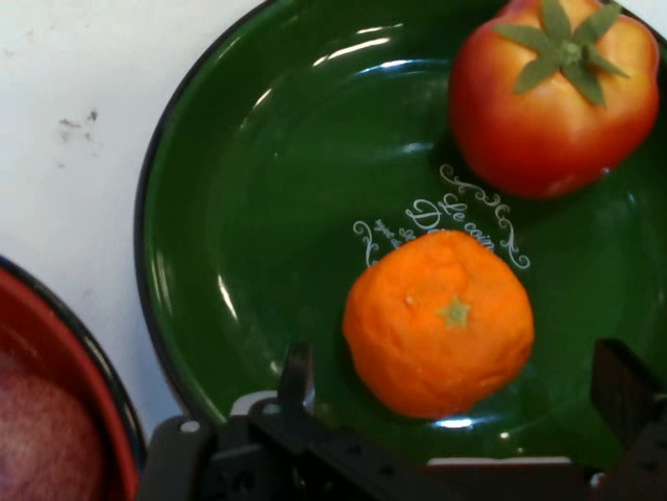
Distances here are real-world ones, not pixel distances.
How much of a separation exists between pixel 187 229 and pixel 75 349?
2.31 inches

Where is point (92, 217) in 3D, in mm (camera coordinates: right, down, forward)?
(-100, -13, 262)

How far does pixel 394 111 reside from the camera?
0.272 m

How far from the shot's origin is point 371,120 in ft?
0.888

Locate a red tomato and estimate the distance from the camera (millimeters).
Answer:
(551, 100), 208 millimeters

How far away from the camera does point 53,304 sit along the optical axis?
0.703ft

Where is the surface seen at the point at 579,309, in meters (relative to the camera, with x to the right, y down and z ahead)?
(0.095, 0.023, 0.244)

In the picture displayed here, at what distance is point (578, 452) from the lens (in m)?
0.220

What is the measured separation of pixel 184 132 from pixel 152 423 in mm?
110

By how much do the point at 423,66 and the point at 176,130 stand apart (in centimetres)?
11.2

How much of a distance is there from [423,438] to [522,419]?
0.121ft

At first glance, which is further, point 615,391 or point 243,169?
point 243,169

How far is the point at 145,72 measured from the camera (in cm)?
28.3

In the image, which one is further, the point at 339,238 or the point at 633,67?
the point at 339,238

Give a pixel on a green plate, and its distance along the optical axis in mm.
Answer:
[261,208], 258 mm

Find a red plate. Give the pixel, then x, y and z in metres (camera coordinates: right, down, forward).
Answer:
[51,346], at (-0.096, 0.033, 0.217)

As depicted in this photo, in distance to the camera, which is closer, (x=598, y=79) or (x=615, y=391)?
(x=615, y=391)

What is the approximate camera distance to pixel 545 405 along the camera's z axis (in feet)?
0.763

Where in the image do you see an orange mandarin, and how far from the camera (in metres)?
(438,317), 0.194 metres

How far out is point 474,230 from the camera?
25.5 cm

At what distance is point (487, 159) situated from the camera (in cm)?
22.9
